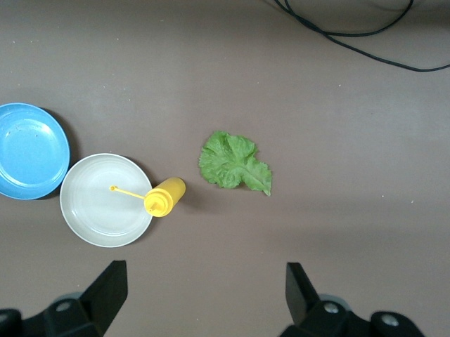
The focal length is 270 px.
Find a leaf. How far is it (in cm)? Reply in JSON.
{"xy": [228, 164], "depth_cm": 55.7}
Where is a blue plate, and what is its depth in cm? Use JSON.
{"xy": [35, 152], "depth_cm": 56.5}
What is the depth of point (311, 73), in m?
0.549
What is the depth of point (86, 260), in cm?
59.9
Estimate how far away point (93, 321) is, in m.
0.112
